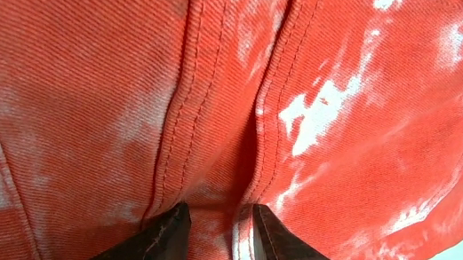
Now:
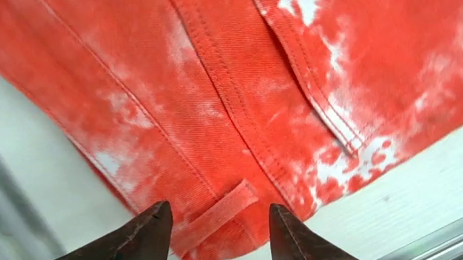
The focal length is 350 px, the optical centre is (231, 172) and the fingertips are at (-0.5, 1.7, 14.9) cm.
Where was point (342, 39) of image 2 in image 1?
[307, 181]
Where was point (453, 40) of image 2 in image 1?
[382, 225]
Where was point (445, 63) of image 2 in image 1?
[364, 241]
